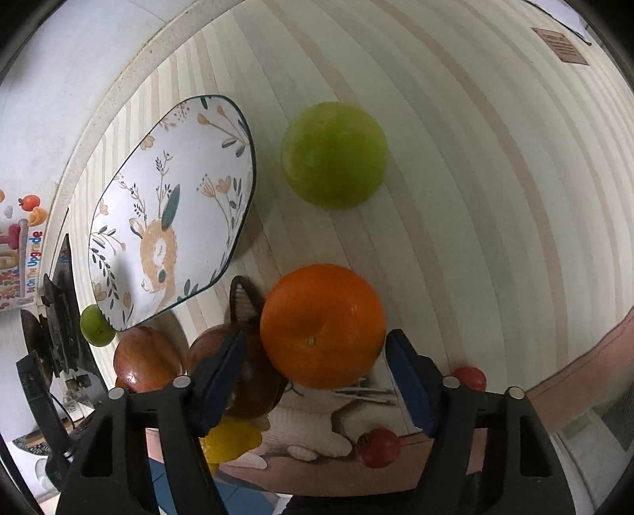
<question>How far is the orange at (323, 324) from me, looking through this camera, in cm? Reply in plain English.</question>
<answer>The distance from the camera to the orange at (323, 324) is 9.5 centimeters.</answer>
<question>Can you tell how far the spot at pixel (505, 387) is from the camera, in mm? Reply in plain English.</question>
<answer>Looking through the camera, the spot at pixel (505, 387) is about 116 millimeters away.</answer>
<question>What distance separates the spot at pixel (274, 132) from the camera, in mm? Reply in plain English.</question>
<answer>The estimated depth of the spot at pixel (274, 132) from the camera is 152 millimeters.</answer>
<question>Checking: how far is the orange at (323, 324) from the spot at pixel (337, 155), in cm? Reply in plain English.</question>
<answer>The distance from the orange at (323, 324) to the spot at pixel (337, 155) is 6.8 centimeters.</answer>
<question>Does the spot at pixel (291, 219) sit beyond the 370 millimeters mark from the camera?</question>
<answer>No</answer>
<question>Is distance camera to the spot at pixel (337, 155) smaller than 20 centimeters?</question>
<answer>Yes</answer>
